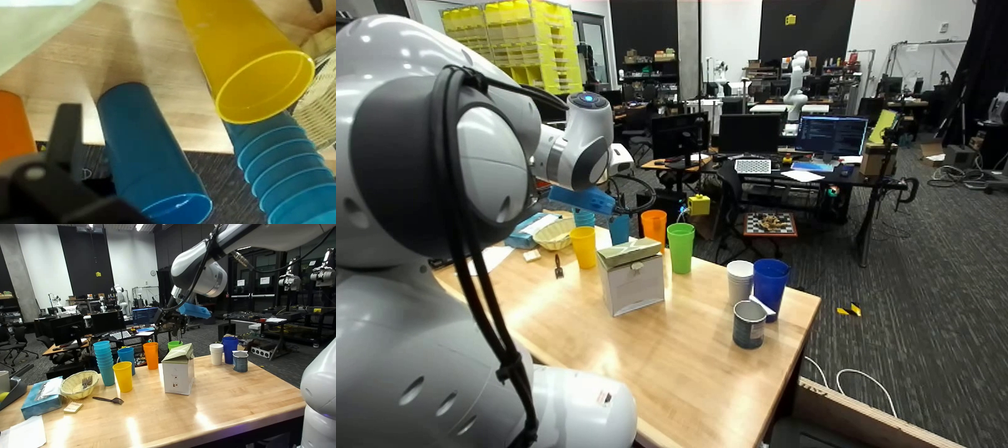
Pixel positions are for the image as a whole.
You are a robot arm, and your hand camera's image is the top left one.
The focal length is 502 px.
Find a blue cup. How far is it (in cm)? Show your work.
Pixel: (144, 151)
Edges: (113, 180), (178, 144)
Span in the image = sqrt((178 - 113)^2 + (180 - 144)^2) = 74 px
Physical span ≈ 7.4 cm
Distance from the camera = focal length * physical span / span in the image = 502 * 7.4 / 74 = 50.2 cm
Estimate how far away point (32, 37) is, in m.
0.254
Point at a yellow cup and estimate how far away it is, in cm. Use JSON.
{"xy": [234, 36], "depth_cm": 40.7}
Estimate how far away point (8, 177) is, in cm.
11.3
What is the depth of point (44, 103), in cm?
53.8
